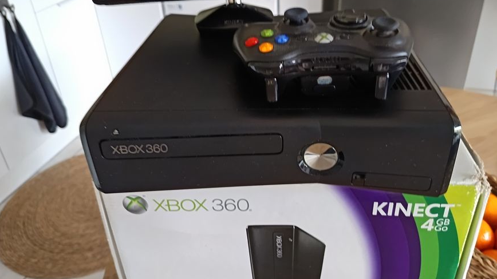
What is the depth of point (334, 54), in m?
0.309
